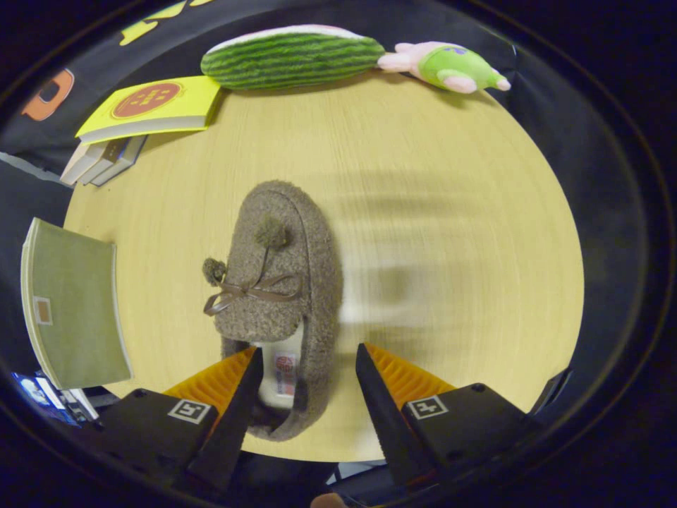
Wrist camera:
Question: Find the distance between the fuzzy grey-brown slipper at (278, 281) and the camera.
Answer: 14.4 centimeters

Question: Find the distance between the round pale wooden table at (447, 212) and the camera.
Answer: 20.7 centimeters

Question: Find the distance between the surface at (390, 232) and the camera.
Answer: 21.2 centimeters

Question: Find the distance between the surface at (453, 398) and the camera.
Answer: 7.0 centimeters

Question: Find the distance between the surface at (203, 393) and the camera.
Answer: 7.5 centimeters

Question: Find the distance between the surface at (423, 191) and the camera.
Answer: 21.6 centimeters

